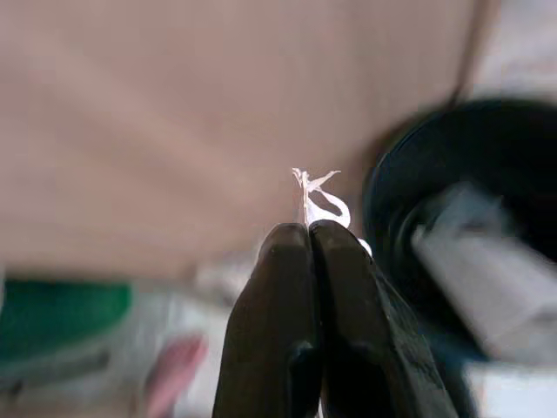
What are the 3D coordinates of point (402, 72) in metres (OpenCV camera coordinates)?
(0.104, -0.117, 0.301)

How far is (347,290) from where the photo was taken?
0.206 feet

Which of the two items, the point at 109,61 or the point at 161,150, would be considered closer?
the point at 109,61

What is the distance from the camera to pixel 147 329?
81.4 centimetres

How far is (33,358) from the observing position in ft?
2.593

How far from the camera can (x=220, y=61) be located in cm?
22.4

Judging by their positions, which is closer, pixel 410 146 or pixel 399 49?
pixel 399 49

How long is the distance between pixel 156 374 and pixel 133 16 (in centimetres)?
78.6

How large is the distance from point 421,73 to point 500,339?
0.261m

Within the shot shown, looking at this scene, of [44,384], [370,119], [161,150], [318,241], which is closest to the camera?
[318,241]

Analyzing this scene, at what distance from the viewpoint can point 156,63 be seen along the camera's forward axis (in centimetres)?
20.8

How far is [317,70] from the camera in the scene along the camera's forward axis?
0.263 metres

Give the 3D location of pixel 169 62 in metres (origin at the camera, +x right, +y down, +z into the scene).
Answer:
(-0.067, -0.088, 0.210)

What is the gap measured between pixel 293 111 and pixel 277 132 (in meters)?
0.028

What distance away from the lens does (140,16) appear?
0.585 ft

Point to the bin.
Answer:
(487, 140)

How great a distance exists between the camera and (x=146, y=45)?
0.195m

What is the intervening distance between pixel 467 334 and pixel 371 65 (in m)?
0.300
